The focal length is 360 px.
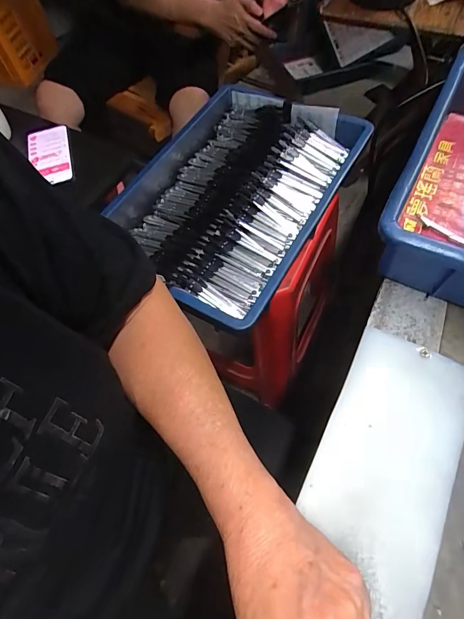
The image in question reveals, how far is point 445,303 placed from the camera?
326mm

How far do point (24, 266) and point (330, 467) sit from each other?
24.2 cm

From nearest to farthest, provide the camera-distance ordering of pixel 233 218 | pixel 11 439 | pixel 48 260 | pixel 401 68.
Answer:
pixel 11 439, pixel 48 260, pixel 233 218, pixel 401 68

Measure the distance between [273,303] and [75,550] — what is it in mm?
407

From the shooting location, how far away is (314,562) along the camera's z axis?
0.211 m

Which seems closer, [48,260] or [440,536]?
[48,260]

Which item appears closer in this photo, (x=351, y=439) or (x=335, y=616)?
(x=335, y=616)

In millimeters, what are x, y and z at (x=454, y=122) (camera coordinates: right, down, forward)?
(259, -218, 422)

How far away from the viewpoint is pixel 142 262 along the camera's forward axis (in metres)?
0.298

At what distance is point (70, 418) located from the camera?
8.18 inches

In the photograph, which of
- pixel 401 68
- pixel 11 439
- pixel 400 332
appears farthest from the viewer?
pixel 401 68

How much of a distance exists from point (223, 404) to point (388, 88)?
134.4 centimetres

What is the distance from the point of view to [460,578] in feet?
0.786

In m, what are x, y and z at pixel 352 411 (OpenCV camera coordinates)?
(0.095, 0.080, 0.284)

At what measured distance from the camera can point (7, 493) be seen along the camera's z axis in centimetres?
17.8

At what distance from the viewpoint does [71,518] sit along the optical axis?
0.215 m

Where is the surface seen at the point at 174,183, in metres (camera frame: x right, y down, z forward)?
(-0.096, -0.212, 0.608)

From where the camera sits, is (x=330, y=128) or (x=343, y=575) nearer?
(x=343, y=575)

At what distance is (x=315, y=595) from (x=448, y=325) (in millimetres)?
237

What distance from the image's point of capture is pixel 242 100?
645mm

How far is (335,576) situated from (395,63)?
4.258 feet

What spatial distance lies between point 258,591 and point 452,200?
0.384 metres

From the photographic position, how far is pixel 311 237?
55.9cm
